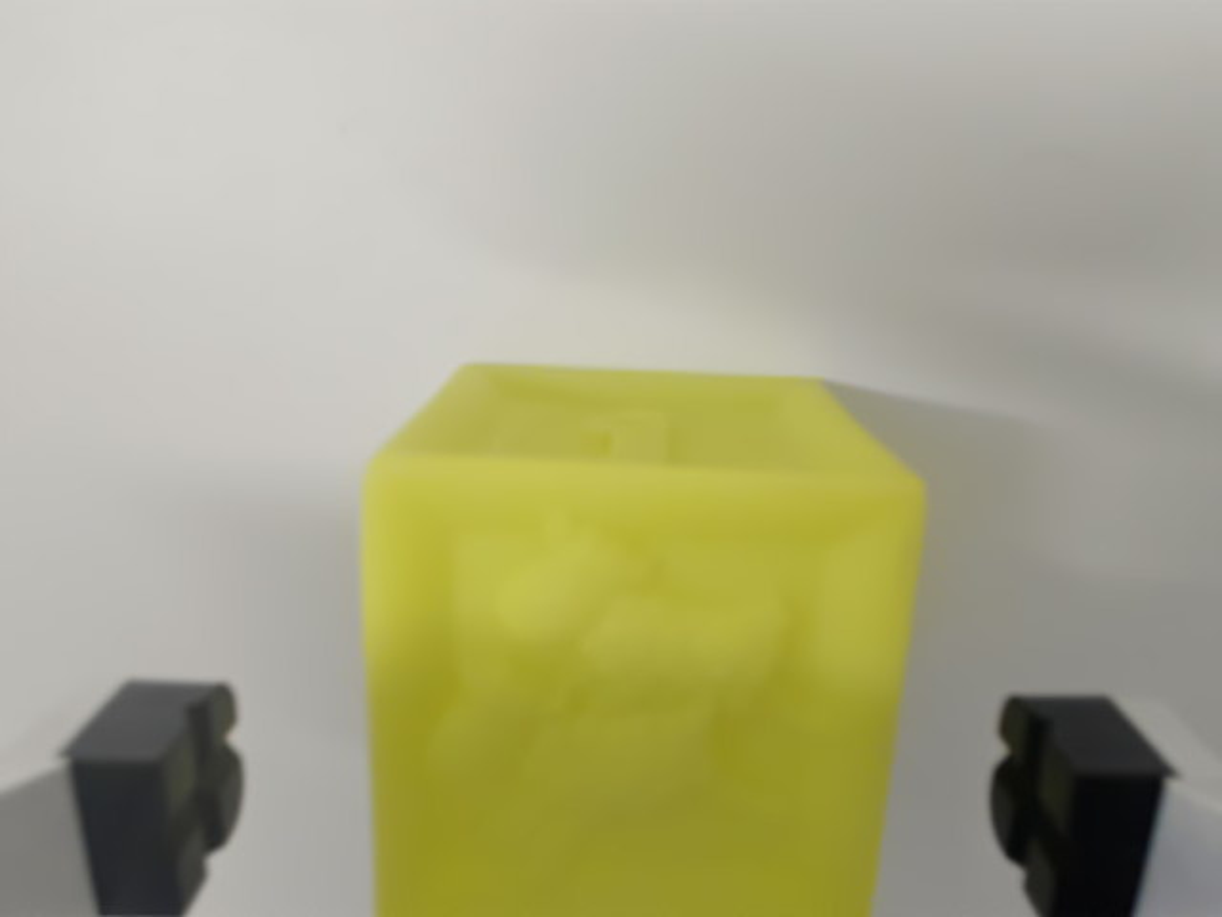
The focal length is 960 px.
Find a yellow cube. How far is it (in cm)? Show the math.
Location: (638, 577)
Endpoints: (367, 641), (905, 641)
Size in pixels = 905 - 367 = 538 px
True size: about 5.4 cm
Depth = focal length * true size / size in pixels = 960 * 5.4 / 538 = 9.6 cm
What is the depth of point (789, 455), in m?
0.101
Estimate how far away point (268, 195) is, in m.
0.132
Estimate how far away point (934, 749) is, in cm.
15.5
